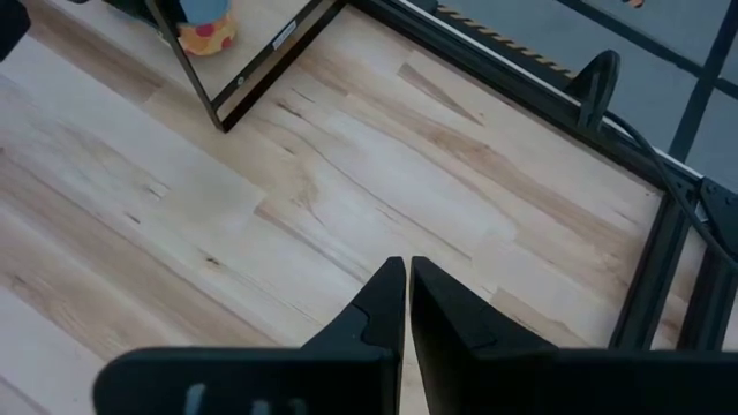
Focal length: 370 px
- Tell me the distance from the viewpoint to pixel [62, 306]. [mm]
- 287 millimetres or so.
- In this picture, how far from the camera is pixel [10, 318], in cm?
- It's about 28.0 centimetres away.
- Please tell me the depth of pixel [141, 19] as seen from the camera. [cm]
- That's 25.9 centimetres.
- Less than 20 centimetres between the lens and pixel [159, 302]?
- No
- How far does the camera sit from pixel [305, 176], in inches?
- Depth: 13.5 inches.
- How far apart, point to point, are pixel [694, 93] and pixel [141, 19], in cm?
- About 203.1 centimetres, straight-line.
